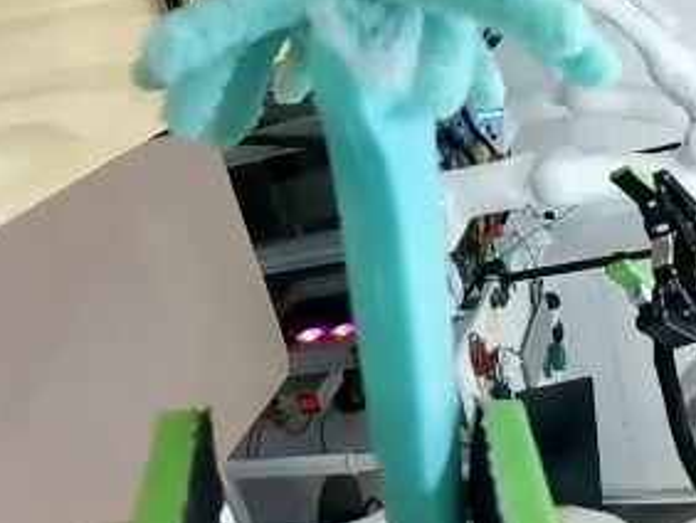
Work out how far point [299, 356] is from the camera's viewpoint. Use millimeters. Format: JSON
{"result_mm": 2156}
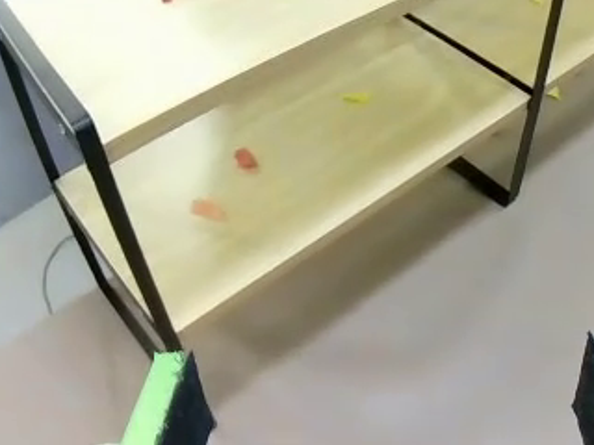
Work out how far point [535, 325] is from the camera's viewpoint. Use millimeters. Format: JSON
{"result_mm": 629}
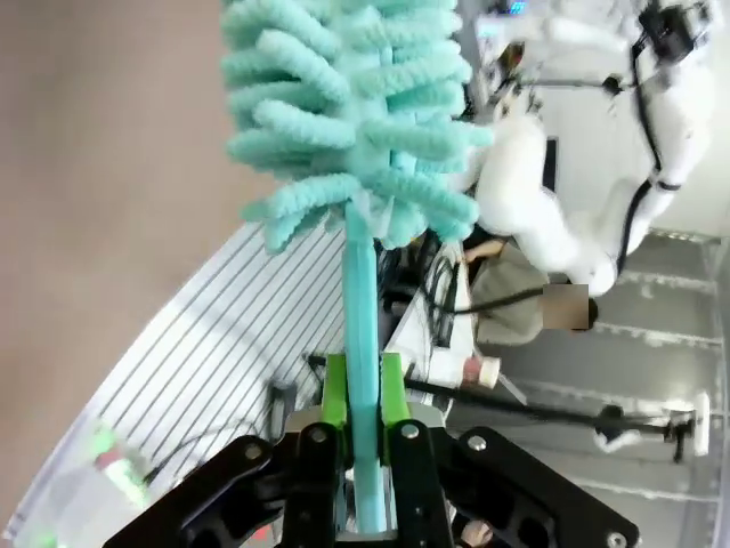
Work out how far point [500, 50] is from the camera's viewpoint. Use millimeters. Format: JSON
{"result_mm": 1540}
